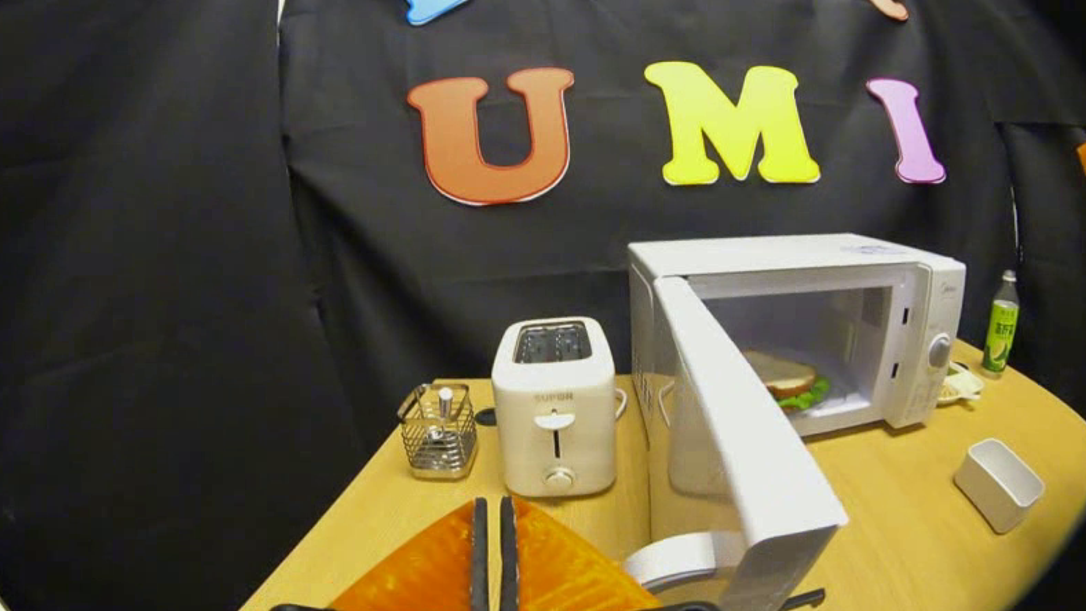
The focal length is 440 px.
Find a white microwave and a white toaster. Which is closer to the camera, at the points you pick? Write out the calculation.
White microwave: pixel (823, 326), depth ≈ 51.5 cm
White toaster: pixel (555, 354), depth ≈ 44.0 cm
Compare the depths: 44.0 < 51.5
Closer to the camera: white toaster
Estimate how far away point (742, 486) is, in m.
0.10
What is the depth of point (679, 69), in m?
0.68
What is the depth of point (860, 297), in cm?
41.9
